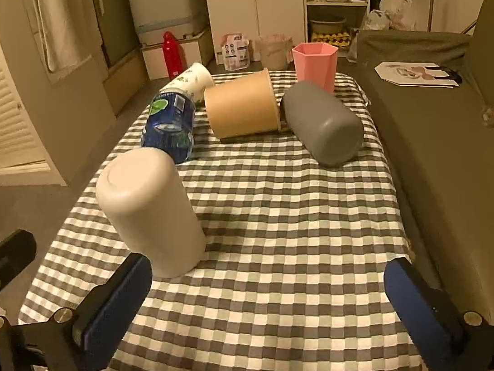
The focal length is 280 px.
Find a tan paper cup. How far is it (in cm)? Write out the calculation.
Location: (242, 105)
Edge pixels: (208, 115), (275, 99)
Span in pixels = √((275 − 208)² + (115 − 99)²) = 69 px
Physical span ≈ 8.7 cm
Distance from the camera = focal length × physical span ÷ span in pixels = 280 × 8.7 ÷ 69 = 35.3 cm
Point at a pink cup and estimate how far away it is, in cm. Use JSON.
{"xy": [315, 60], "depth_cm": 36.6}
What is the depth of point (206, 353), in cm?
17.8
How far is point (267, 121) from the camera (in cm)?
35.2
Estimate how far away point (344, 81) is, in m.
0.500
